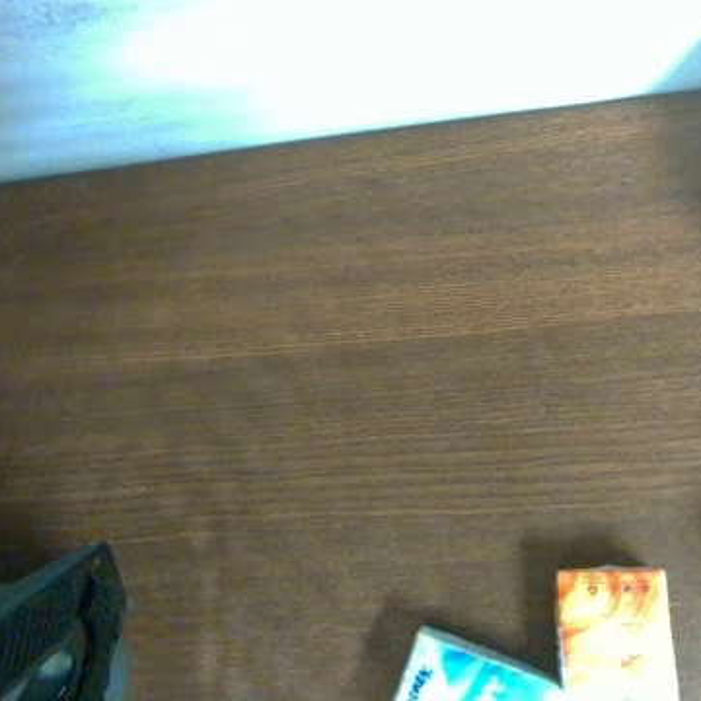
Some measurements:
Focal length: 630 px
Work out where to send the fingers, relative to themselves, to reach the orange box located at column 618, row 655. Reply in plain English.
That's 0.09 m right, 0.19 m down and 0.13 m forward.

